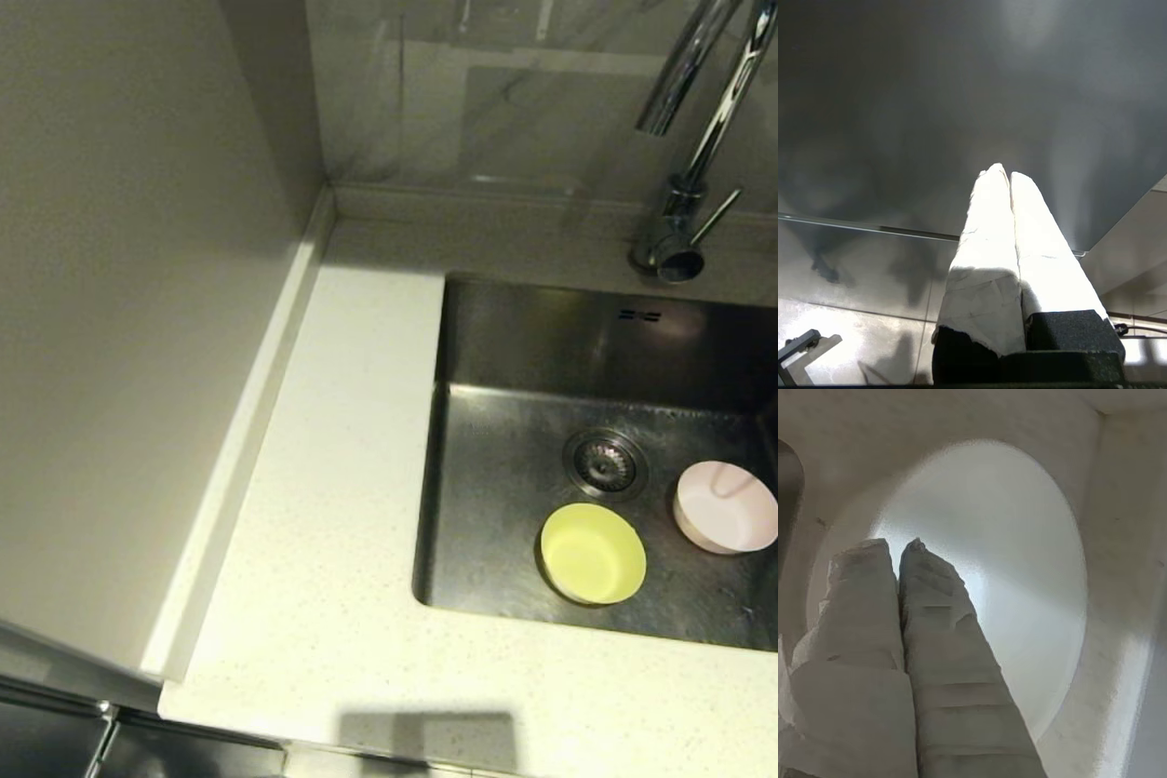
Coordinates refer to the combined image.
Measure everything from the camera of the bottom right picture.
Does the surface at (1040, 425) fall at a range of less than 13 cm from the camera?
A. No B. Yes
A.
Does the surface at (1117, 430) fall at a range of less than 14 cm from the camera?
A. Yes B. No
B.
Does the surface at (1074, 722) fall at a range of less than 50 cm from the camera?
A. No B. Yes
B.
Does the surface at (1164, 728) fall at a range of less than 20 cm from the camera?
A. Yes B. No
B.
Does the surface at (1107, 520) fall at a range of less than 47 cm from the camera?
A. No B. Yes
B.
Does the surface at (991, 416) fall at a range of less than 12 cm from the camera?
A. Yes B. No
B.
